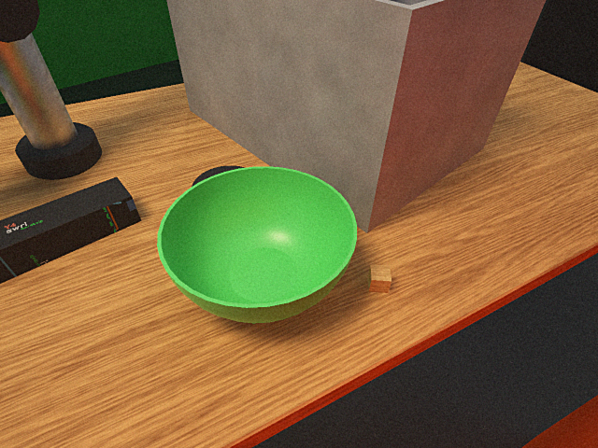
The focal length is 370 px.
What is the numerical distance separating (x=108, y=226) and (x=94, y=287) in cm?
7.1

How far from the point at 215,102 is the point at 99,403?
1.311ft

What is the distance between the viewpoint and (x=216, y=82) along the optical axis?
49.7 cm

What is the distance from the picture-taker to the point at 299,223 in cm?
38.2

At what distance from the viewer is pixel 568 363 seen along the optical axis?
1.25 metres

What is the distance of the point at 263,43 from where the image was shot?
38.6 centimetres

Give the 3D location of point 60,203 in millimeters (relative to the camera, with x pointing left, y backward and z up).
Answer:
(246, -377, 21)

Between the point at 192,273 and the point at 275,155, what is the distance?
0.20m

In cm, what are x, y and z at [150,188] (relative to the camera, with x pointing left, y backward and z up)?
(18.5, -45.8, 4.5)

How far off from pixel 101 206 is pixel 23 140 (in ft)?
0.65

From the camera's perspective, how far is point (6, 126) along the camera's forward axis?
56.1cm

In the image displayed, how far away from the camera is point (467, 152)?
19.41 inches

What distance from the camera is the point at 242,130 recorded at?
1.656 ft

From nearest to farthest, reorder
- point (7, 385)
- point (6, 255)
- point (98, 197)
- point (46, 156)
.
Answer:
1. point (7, 385)
2. point (6, 255)
3. point (98, 197)
4. point (46, 156)

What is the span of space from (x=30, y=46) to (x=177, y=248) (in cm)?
28.5

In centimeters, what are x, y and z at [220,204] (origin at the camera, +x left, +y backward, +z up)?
(8.0, -37.4, 2.0)

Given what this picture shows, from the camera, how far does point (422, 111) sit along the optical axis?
341 millimetres

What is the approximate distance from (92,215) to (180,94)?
13.81 inches

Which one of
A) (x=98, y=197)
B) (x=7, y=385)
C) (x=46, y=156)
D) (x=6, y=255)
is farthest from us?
(x=46, y=156)

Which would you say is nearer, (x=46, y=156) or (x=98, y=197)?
(x=98, y=197)

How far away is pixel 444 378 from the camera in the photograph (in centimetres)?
121.3

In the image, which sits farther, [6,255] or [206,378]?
[6,255]

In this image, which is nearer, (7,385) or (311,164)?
(7,385)
